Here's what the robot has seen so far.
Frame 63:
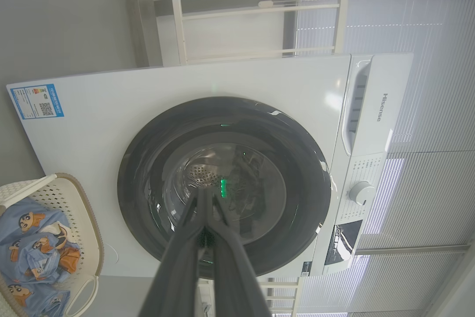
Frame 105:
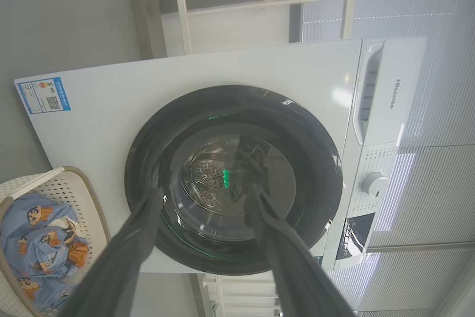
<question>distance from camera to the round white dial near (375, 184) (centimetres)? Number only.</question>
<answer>44.8</answer>
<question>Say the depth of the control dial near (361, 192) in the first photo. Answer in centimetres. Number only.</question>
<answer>46.1</answer>
